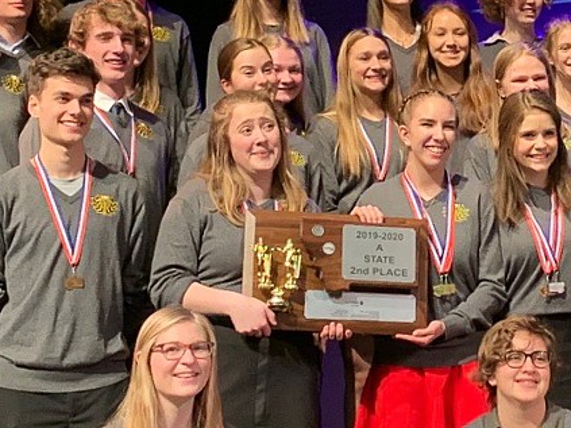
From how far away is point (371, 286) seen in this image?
4.68m

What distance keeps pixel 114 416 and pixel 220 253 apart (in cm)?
70

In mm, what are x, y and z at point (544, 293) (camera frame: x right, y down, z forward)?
(805, 247, 4777)

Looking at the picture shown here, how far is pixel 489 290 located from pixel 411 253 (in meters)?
0.30

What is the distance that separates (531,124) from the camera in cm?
479

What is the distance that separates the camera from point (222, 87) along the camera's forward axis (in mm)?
5522

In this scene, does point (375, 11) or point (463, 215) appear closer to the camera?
point (463, 215)

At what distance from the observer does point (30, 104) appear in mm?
4778

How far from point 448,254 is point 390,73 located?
822 millimetres

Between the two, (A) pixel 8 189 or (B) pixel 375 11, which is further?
(B) pixel 375 11

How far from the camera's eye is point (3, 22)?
18.7 ft

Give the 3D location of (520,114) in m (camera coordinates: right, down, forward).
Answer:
(0.74, -0.31, 4.82)

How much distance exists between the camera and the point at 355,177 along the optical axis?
17.3 feet

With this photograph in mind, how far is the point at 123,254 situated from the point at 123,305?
0.16 metres

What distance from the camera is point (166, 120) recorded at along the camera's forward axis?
5.65 metres

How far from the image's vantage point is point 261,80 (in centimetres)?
523

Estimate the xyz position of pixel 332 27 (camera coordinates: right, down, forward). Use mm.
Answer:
(255, -1004, 8351)

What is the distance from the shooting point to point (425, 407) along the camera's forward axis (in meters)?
4.78

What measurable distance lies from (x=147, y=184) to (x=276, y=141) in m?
0.47

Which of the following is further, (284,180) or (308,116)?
(308,116)

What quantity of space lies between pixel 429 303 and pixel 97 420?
42.6 inches
